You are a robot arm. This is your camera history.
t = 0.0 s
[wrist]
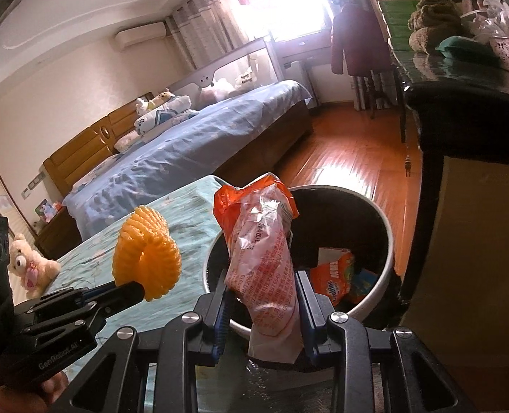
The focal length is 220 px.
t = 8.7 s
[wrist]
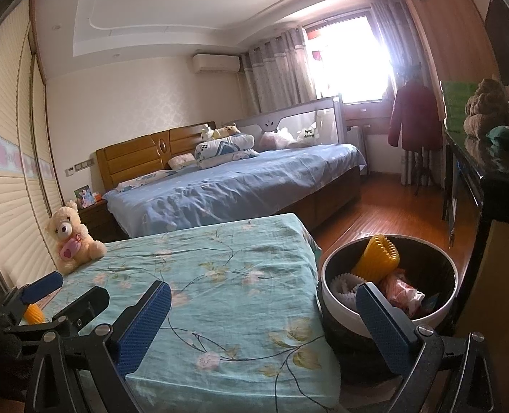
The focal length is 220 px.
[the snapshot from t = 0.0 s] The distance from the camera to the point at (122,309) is 5.3 inches.
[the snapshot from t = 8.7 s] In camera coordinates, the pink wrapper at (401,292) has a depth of 8.9 inches.
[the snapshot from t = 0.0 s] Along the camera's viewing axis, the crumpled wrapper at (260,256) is 3.9 inches out.
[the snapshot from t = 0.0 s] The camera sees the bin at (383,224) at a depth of 7.5 inches.
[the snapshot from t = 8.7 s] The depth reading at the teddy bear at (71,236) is 19.9 inches.
